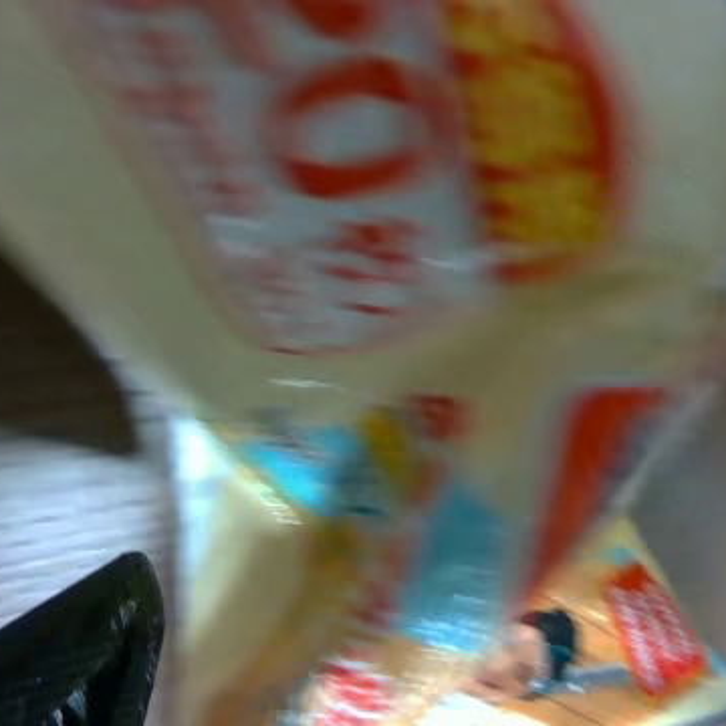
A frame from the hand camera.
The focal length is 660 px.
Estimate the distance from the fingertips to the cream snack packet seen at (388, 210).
Estimated at 6.6 cm.
